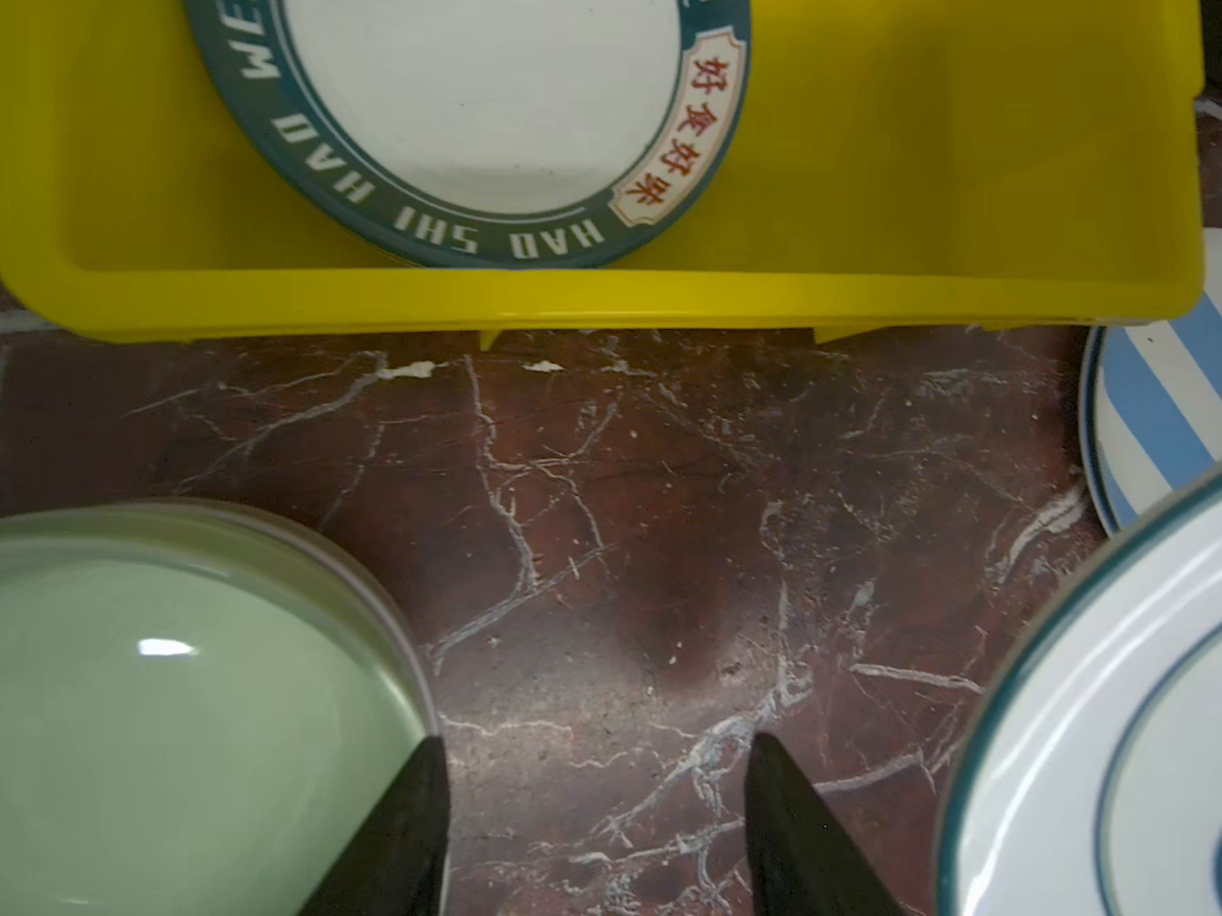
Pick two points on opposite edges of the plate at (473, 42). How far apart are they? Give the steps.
Physical span ≈ 19.0 cm
Opposite edges: (208, 68), (748, 68)
Span in pixels = 748 − 208 = 540 px
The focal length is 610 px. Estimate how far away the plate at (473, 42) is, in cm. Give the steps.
Distance from the camera = focal length × physical span ÷ span in pixels = 610 × 19.0 ÷ 540 = 21.5 cm
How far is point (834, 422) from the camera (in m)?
0.295
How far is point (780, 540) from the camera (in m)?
0.284
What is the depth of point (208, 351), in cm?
22.1
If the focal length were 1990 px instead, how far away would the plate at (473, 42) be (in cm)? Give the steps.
Distance from the camera = focal length × physical span ÷ span in pixels = 1990 × 19.0 ÷ 540 = 70.0 cm
